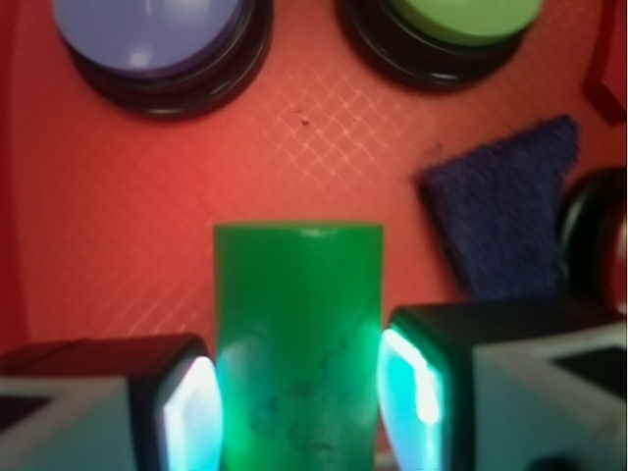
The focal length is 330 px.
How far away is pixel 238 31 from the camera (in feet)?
0.377

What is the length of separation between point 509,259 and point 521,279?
0.011 meters

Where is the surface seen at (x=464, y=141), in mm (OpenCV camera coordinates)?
(77, -46, 147)

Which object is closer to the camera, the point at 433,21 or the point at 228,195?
the point at 433,21

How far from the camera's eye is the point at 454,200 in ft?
0.439

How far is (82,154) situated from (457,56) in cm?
16.1

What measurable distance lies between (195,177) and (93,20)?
0.067m

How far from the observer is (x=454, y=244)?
13.6 centimetres

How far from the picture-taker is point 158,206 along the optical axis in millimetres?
141

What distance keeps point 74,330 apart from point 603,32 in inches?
12.07

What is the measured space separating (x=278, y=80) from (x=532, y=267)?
5.39 inches

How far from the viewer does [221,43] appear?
11.4 cm

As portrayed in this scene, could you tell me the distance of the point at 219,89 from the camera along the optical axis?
0.127m

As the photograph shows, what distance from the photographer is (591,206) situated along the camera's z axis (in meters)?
0.134

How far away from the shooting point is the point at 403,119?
0.472ft

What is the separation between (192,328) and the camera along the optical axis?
14.6cm

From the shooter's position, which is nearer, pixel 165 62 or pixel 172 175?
pixel 165 62

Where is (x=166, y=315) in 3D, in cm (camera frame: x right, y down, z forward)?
(-6.0, 3.4, 14.5)

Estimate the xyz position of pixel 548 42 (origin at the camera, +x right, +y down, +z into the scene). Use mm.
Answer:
(125, -99, 146)

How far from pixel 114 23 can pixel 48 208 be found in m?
0.085
